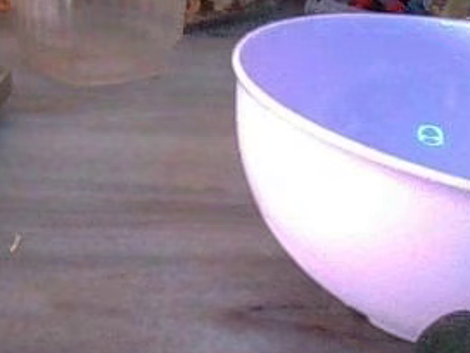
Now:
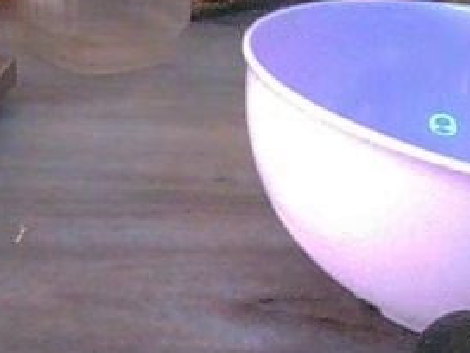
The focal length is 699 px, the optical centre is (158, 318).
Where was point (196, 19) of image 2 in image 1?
[189, 32]
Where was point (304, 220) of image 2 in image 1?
[293, 230]
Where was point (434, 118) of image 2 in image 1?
[421, 129]
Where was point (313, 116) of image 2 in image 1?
[300, 129]
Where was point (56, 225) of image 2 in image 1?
[50, 235]
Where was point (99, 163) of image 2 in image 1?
[93, 173]
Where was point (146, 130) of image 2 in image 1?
[139, 141]
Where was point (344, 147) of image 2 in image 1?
[330, 159]
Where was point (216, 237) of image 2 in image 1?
[208, 247]
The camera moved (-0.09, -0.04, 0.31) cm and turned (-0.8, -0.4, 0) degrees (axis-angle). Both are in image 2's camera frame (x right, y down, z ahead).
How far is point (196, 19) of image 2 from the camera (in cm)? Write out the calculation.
Same point in image 1: (189, 32)
Lens distortion: small
With the camera's turn undone = (189, 32) rotated by (0.8, 0.4, 0) degrees = (194, 20)
Parallax in x = 194 - 196 = -2 px, too small to triangulate
Depth by eye ≈ 39.8 cm
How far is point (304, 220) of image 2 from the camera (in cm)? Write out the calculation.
Same point in image 1: (293, 230)
Lens distortion: small
With the camera's turn undone = (293, 230) rotated by (0.8, 0.4, 0) degrees = (298, 220)
Parallax in x = 298 - 304 = -6 px, too small to triangulate
Depth by eye ≈ 16.1 cm
